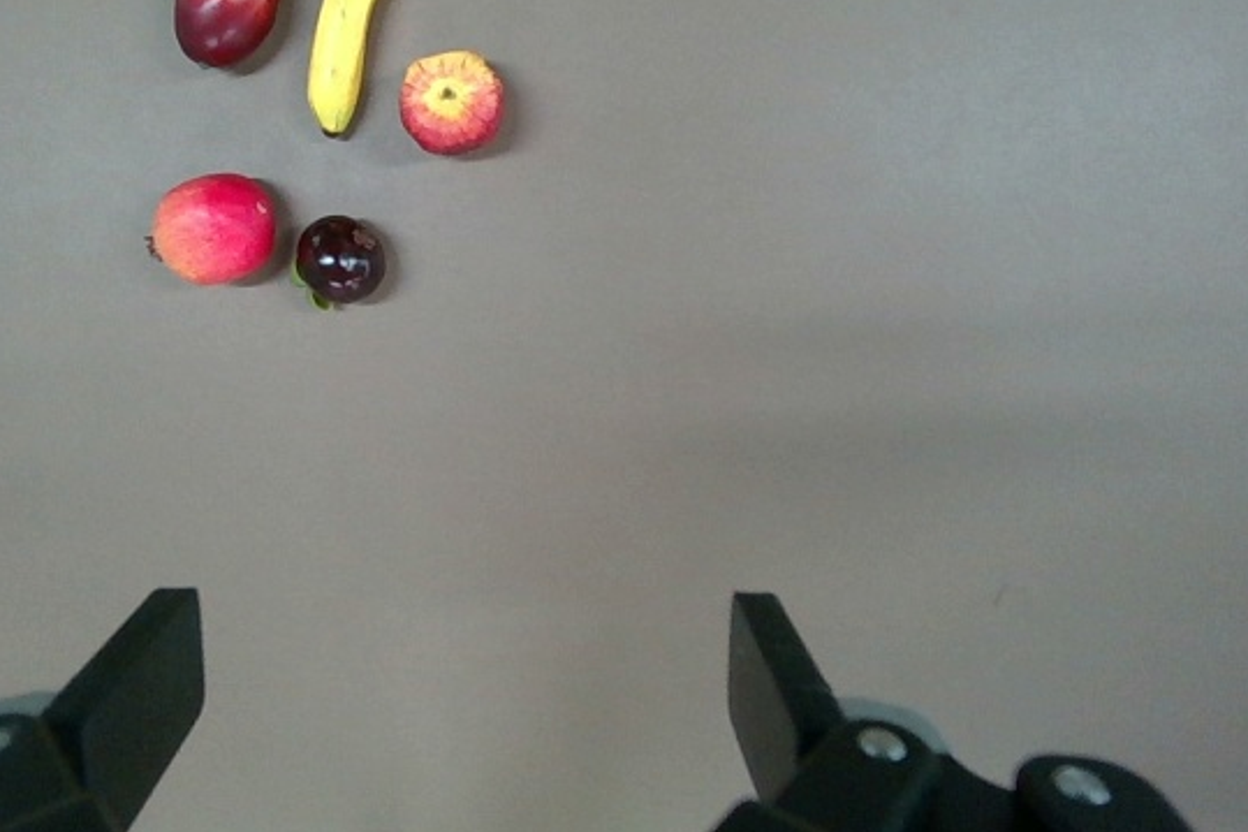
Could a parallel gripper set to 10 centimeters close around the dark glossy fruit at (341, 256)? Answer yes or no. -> Yes.
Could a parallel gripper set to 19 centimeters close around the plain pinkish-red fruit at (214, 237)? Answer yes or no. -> Yes.
